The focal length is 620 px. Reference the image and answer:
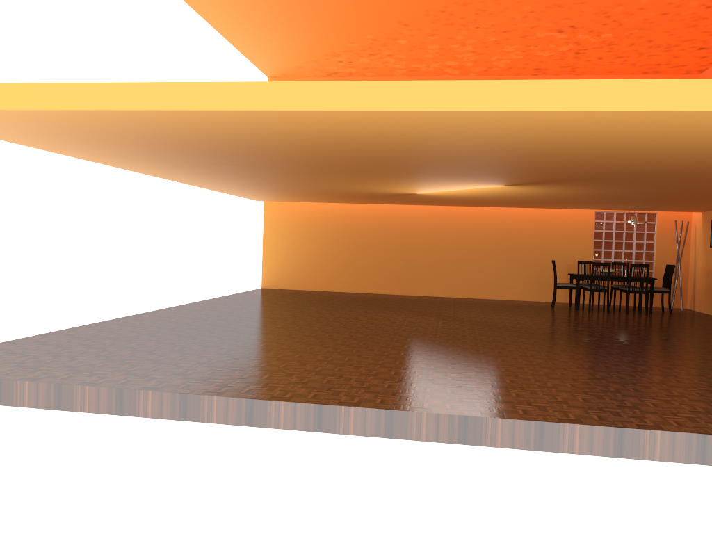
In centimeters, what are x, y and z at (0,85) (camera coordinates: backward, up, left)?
(-389, 114, 224)

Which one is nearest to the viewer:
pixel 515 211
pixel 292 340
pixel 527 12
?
pixel 292 340

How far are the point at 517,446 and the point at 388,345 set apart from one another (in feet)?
8.07

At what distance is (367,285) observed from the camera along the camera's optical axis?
1205cm

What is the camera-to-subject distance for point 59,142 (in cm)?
521

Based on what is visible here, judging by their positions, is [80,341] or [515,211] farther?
[515,211]

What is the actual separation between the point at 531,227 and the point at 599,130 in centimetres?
787

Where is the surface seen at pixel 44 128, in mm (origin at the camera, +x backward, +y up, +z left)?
(-4513, 1015, 2277)

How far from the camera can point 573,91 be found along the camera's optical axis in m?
3.35

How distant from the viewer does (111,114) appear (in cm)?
391

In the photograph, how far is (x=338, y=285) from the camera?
1214 cm

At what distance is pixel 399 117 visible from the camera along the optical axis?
368 centimetres

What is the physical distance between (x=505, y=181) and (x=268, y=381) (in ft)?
12.9

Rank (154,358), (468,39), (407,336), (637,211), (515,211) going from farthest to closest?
(515,211) > (637,211) > (468,39) > (407,336) > (154,358)

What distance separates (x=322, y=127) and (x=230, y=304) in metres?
5.46

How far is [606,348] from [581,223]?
574cm

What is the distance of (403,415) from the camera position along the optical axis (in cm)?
355

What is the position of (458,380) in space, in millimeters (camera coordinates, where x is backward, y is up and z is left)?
(-4405, -812, -733)

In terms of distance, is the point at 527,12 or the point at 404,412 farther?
the point at 527,12

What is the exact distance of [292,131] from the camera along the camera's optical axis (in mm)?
4266

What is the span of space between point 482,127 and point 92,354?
3.45 m

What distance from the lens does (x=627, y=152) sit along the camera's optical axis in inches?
184

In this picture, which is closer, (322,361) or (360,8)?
(322,361)
